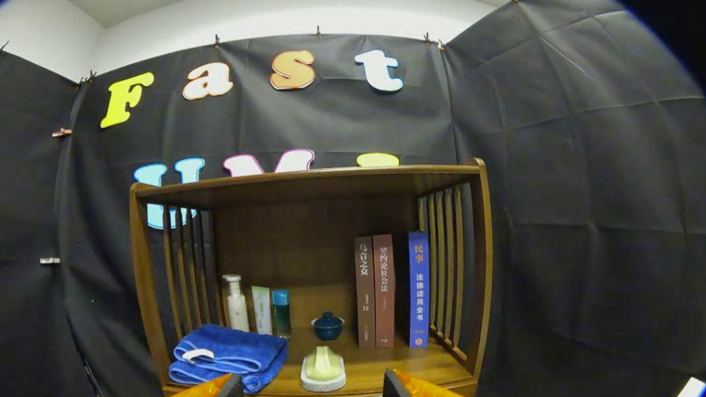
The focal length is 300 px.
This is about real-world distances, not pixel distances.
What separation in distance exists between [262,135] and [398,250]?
780 millimetres

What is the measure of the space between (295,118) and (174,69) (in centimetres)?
71.4

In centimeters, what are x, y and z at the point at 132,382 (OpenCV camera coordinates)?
(-99.6, 91.2, 81.8)

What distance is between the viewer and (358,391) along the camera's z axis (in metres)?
0.36

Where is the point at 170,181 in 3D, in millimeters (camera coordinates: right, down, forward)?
(-704, -107, 1024)

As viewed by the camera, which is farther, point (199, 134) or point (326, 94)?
point (326, 94)

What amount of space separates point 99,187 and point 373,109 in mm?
1237

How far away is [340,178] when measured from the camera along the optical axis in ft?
1.44

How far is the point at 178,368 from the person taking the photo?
34.7 centimetres

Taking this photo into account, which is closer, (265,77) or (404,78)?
(265,77)

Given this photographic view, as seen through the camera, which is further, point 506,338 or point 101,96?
point 101,96

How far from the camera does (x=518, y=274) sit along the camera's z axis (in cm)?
89.2

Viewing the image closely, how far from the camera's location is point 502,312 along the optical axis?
0.93 metres

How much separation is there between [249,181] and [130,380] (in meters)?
1.33

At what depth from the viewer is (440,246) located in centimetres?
60.0

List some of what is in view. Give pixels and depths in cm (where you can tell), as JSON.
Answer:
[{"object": "wooden cabinet", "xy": [308, 295], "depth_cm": 70.3}, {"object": "folded blue towel", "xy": [228, 356], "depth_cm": 39.1}, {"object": "top shelf", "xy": [308, 181], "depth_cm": 44.1}, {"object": "countertop", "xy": [390, 369]}, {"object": "small dark blue lidded pot", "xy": [327, 326], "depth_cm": 58.7}, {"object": "scrub brush", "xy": [323, 369], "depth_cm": 38.2}]

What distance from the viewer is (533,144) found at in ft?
2.93

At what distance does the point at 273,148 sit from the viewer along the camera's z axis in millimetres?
1130
